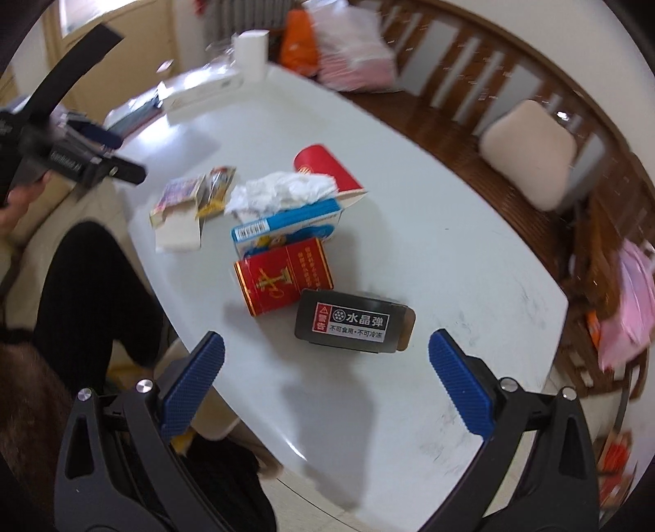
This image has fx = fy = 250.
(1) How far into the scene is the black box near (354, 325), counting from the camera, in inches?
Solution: ~8.7 in
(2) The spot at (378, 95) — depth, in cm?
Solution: ~91.5 cm
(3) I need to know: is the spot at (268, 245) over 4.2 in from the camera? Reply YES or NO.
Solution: YES
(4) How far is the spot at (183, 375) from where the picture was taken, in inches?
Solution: ~2.9 in
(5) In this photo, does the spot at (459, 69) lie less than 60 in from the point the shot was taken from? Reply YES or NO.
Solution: YES
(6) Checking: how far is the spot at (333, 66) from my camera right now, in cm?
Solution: ~76.6 cm
